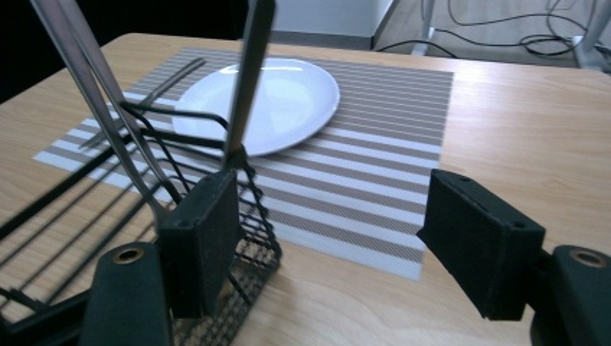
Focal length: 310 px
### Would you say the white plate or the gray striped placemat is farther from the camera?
white plate

